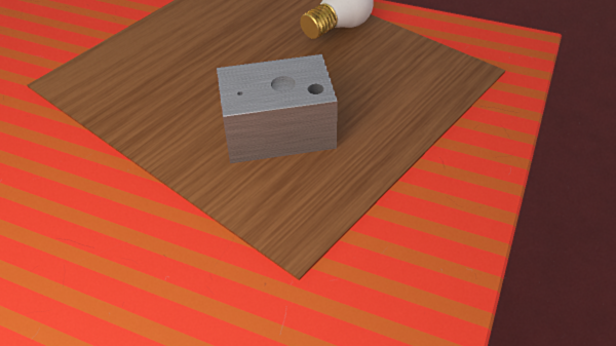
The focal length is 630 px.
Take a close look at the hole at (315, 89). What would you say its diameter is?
13 millimeters
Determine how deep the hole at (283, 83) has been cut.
4 millimeters
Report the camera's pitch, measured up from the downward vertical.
43°
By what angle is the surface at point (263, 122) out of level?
90°
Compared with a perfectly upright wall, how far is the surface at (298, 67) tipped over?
90°
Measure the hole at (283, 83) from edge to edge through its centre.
19 millimeters
